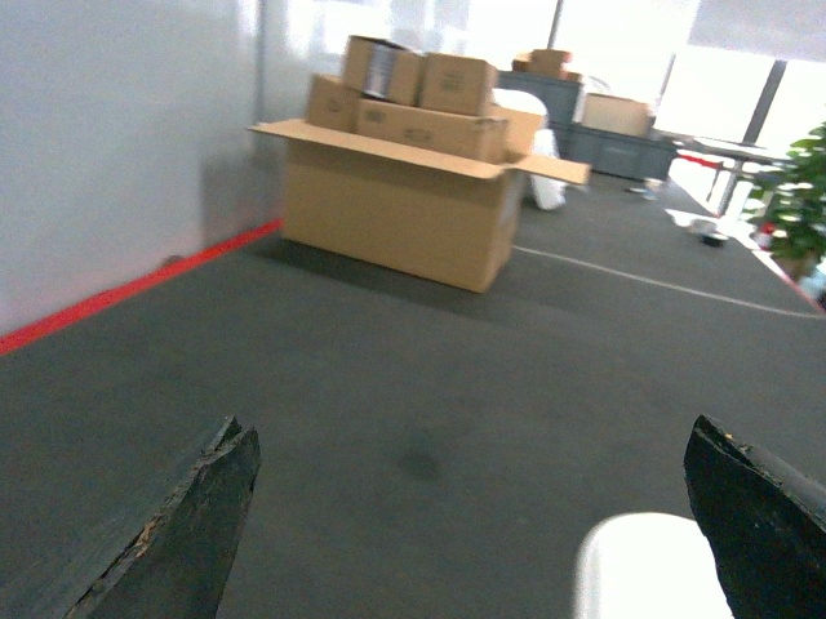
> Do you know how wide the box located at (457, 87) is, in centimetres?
around 13.3 cm
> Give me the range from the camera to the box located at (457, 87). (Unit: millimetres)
around 975 mm
